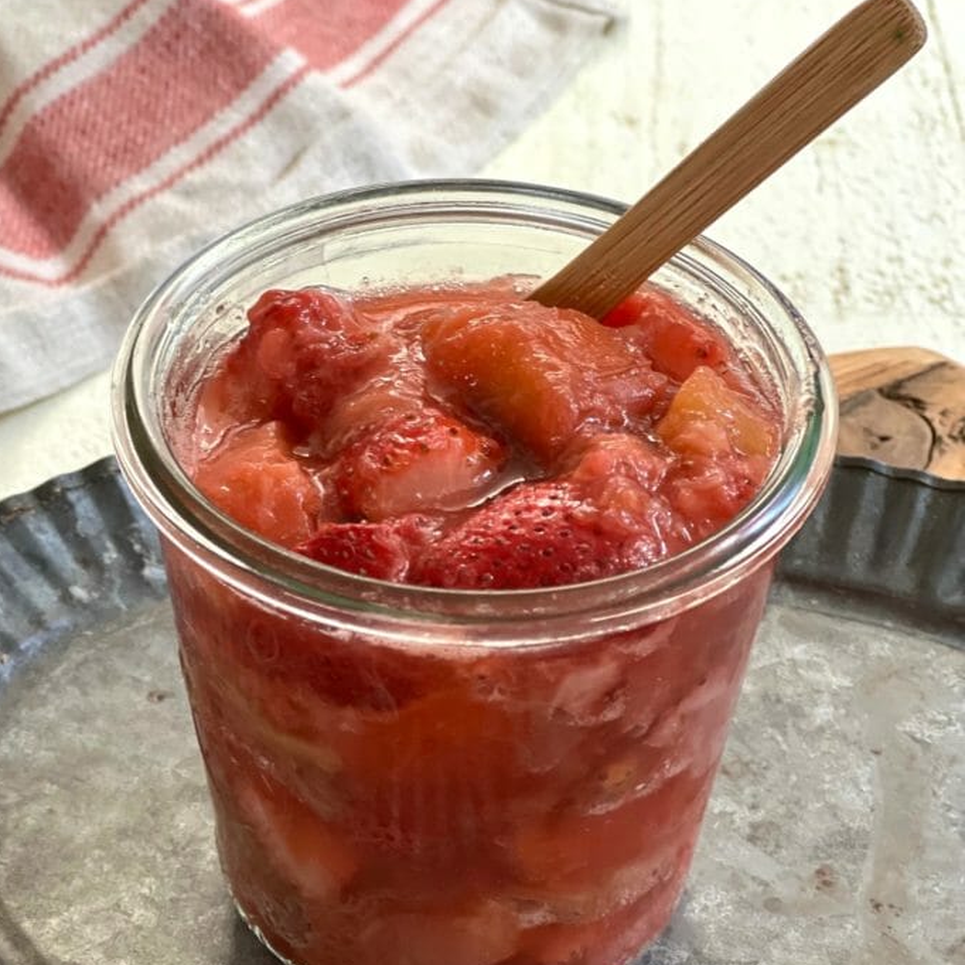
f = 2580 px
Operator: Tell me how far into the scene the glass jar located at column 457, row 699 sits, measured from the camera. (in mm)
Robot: 382 mm
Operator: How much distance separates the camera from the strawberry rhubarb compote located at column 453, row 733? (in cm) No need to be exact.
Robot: 39 cm
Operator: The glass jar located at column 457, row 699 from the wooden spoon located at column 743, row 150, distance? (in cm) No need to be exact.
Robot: 10 cm
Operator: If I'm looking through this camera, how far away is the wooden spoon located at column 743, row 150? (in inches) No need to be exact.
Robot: 16 in
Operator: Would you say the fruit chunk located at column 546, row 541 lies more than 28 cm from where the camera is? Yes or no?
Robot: yes
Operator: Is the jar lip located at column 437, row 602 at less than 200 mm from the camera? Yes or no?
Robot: no
